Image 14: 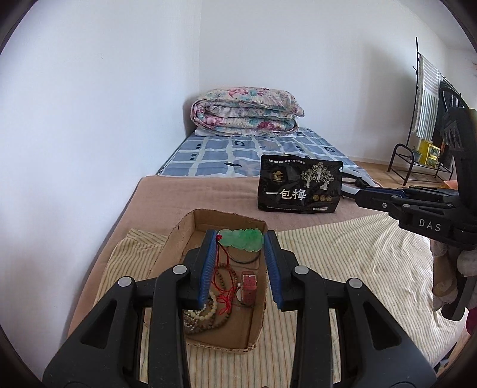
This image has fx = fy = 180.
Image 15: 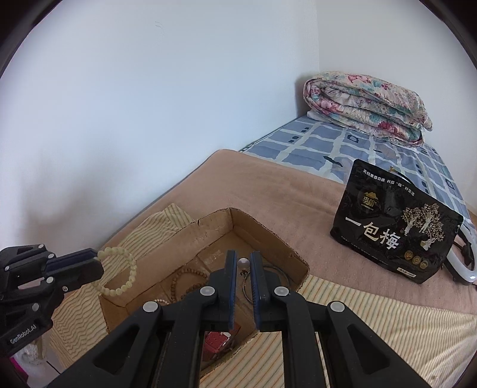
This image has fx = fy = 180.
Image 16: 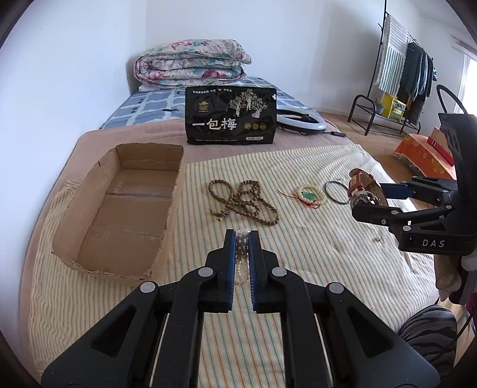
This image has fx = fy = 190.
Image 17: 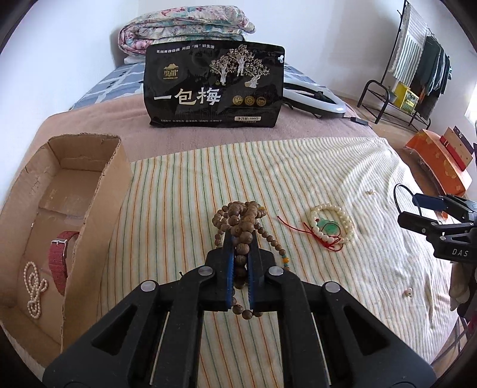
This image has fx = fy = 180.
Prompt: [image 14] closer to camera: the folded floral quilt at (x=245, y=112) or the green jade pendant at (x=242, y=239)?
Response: green jade pendant

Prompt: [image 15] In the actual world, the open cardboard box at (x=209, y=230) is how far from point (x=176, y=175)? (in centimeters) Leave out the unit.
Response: 25.2

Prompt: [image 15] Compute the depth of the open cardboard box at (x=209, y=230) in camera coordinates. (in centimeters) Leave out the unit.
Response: 29.9

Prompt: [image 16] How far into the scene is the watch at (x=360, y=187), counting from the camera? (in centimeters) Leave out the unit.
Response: 16.0

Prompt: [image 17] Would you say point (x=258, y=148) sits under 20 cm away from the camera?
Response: Nope

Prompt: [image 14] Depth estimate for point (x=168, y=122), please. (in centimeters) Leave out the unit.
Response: 82.6

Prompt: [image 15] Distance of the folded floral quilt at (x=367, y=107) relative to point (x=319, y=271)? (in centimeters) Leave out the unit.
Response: 89.8

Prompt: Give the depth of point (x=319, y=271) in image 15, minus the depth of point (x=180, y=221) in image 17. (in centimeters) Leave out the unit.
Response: 8.0

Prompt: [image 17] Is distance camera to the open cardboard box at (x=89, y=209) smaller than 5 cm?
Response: Nope

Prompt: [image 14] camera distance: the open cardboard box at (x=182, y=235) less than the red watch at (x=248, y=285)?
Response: Nope

